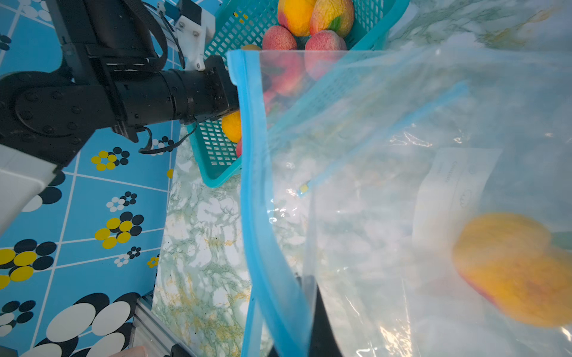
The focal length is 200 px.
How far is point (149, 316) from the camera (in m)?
0.528
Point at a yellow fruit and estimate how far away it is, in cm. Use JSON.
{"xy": [231, 127], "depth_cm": 37.1}
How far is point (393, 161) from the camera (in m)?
0.275
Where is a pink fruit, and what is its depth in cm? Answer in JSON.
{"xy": [278, 39], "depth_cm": 33.7}
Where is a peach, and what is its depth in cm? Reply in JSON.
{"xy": [332, 14], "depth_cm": 29.0}
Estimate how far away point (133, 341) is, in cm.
55.3
